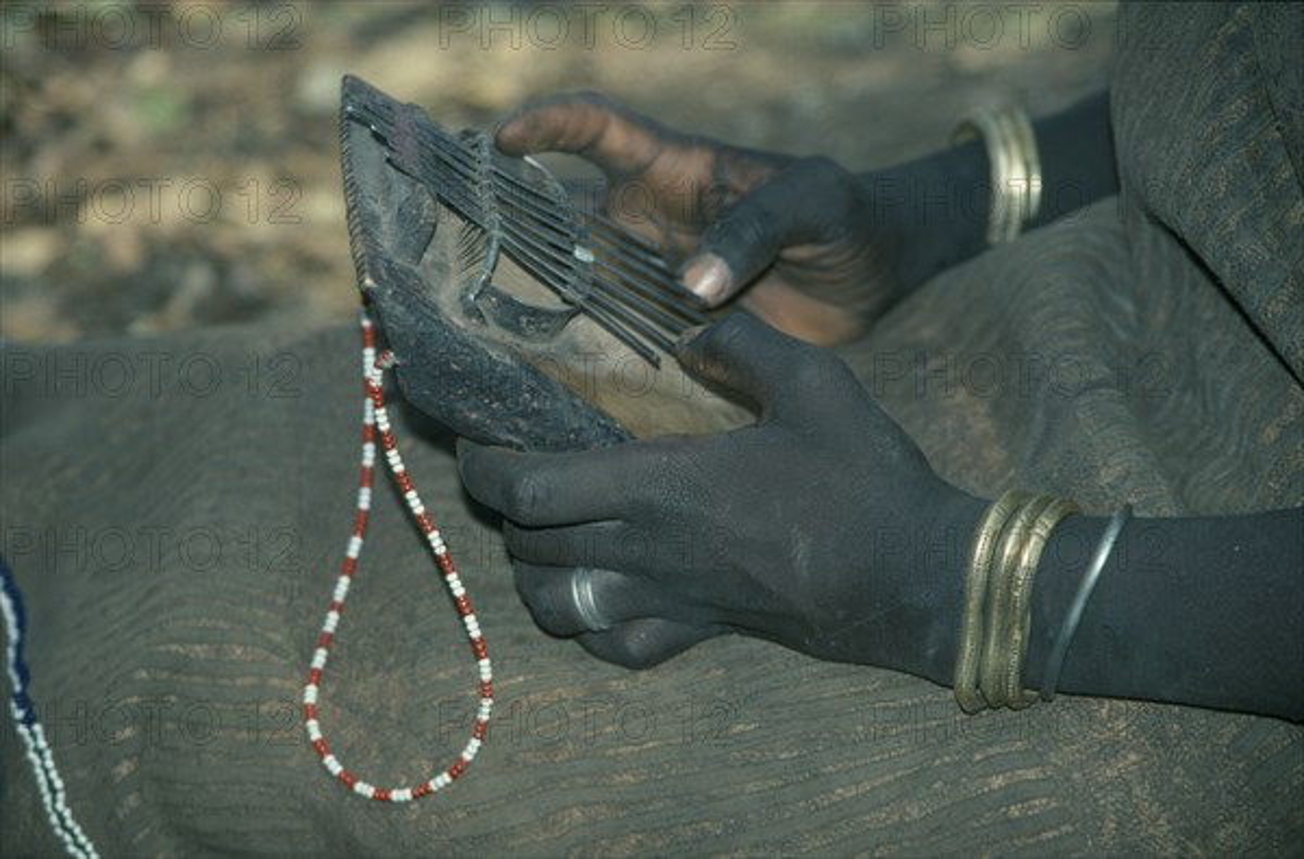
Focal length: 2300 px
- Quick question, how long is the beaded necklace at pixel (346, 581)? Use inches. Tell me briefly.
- The actual length of the beaded necklace at pixel (346, 581) is close to 6.1 inches.
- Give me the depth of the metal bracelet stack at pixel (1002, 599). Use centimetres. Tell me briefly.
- The z-distance from the camera to the metal bracelet stack at pixel (1002, 599) is 66.0 centimetres.
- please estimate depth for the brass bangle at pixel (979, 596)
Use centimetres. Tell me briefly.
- Along the camera's viewing axis, the brass bangle at pixel (979, 596) is 66.3 centimetres out.
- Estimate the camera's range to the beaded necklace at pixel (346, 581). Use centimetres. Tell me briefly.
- Along the camera's viewing axis, the beaded necklace at pixel (346, 581) is 76.1 centimetres out.
